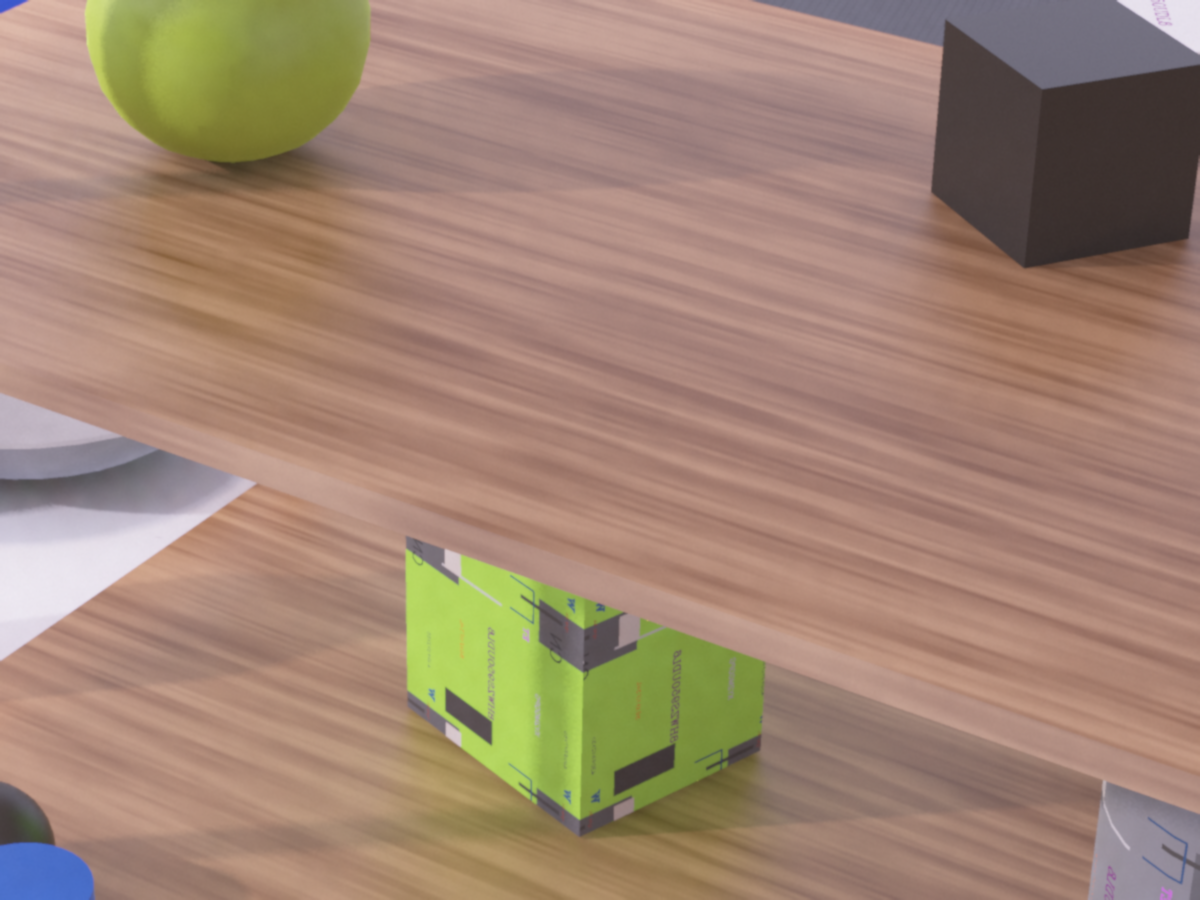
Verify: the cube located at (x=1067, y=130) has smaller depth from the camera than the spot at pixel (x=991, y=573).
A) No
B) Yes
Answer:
A
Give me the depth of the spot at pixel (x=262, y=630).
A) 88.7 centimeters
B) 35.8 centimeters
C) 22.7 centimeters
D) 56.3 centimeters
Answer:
A
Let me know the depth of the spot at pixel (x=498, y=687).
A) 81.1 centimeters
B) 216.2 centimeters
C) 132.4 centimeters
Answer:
A
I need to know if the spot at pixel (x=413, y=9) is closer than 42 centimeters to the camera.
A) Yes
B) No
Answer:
B
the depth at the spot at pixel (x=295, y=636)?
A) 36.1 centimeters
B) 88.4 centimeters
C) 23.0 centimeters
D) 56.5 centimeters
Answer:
B
